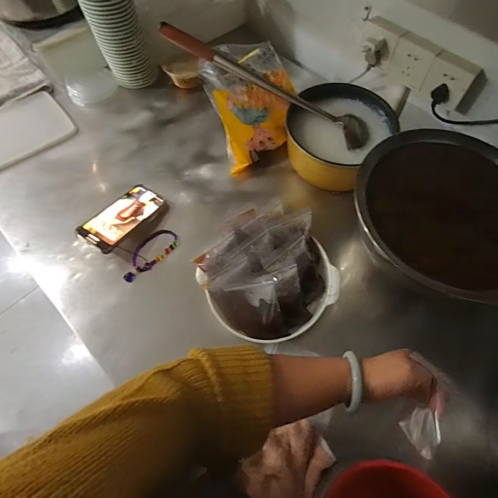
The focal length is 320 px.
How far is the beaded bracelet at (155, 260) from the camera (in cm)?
61.1
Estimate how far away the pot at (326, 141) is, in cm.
70.4
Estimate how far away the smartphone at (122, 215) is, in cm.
62.5
